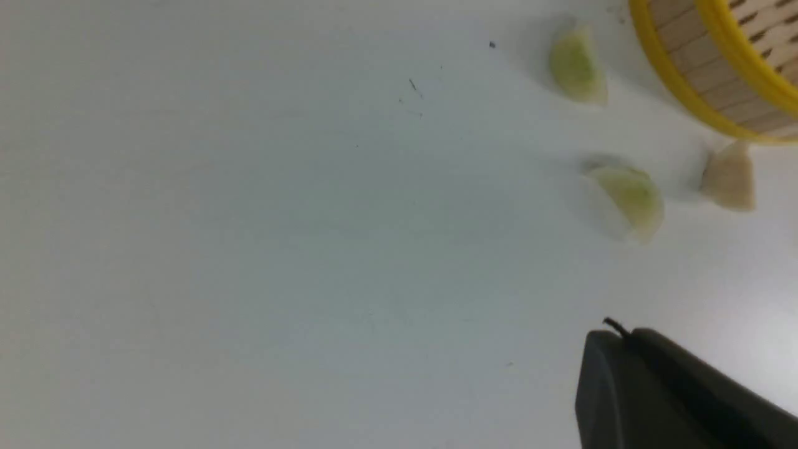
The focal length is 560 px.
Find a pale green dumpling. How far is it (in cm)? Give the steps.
Location: (577, 72)
Endpoints: (564, 34), (588, 103)
Size in pixels = √((588 - 564)² + (103 - 34)²) = 73 px
Actual size ≈ 4.7 cm
Distance = focal length · actual size / size in pixels = 560 · 4.7 / 73 = 36.1 cm
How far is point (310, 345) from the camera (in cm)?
30.3
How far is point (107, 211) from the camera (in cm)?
28.3
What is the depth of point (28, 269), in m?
0.27
